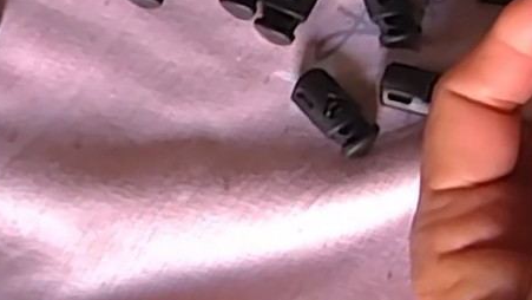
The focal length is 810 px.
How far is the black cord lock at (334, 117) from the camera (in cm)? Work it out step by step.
Edge pixels: (297, 77), (371, 147)
Real size ≈ 3.0 cm
Size in the image = √((371 − 297)² + (147 − 77)²) = 102 px
Distance from the camera = focal length × real size / size in the image = 810 × 3.0 / 102 = 23.8 cm
